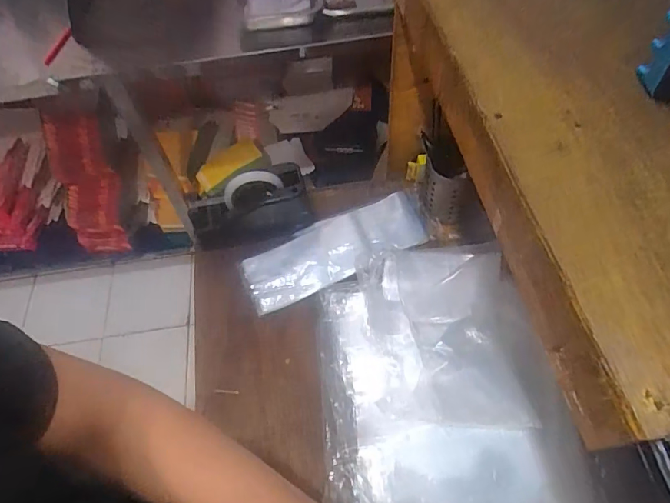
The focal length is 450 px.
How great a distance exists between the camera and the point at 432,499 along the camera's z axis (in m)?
0.541

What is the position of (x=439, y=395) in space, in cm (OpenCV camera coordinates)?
(13.1, 18.0, 56.1)

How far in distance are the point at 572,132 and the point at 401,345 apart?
0.378 metres

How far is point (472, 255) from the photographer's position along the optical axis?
25.36 inches

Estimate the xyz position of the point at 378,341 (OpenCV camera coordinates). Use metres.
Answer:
(0.061, 0.126, 0.632)

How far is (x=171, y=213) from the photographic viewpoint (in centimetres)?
147.4

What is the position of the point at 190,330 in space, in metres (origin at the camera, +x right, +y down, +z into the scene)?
(-0.479, 0.262, 1.497)

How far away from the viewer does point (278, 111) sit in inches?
59.61

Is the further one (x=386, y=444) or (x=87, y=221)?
(x=87, y=221)

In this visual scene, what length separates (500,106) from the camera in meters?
0.345

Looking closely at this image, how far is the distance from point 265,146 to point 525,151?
4.248 ft

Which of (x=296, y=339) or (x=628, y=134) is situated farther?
(x=296, y=339)

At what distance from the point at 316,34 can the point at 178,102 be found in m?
0.697

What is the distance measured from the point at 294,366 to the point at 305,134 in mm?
1045

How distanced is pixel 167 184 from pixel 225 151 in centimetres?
21.2

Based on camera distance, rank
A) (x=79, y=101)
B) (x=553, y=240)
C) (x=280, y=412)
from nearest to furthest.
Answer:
(x=553, y=240), (x=280, y=412), (x=79, y=101)

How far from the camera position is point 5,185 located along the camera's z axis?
148.6 cm

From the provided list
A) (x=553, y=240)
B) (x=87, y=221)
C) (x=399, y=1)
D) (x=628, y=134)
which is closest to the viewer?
(x=553, y=240)

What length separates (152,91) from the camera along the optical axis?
59.00 inches

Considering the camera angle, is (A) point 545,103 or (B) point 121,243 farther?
(B) point 121,243

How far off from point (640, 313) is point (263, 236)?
57.5 cm

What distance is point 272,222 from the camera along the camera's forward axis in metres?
0.756

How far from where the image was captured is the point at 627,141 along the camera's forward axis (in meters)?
0.325
